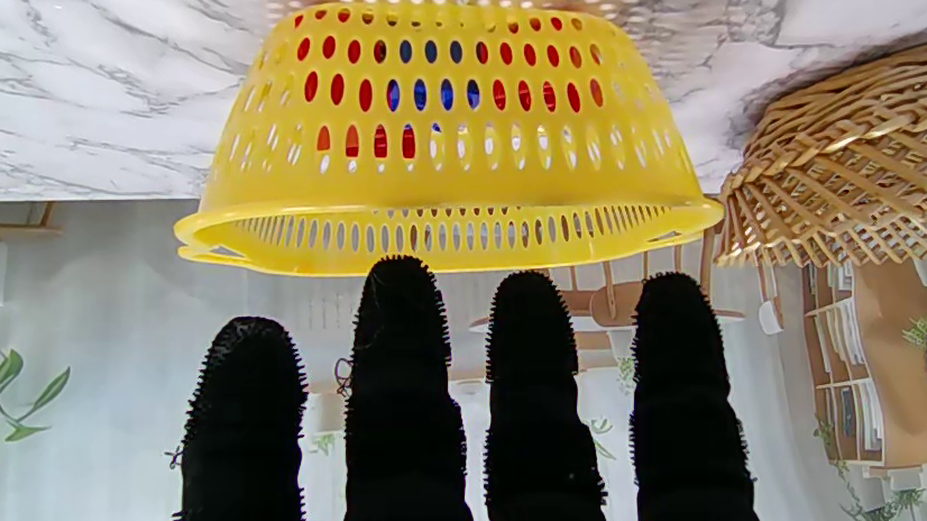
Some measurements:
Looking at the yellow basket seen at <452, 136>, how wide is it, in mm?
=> 127 mm
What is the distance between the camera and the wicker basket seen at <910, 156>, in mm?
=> 226 mm
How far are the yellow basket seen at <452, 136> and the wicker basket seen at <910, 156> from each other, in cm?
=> 17.3 cm
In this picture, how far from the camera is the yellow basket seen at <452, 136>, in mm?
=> 155 mm
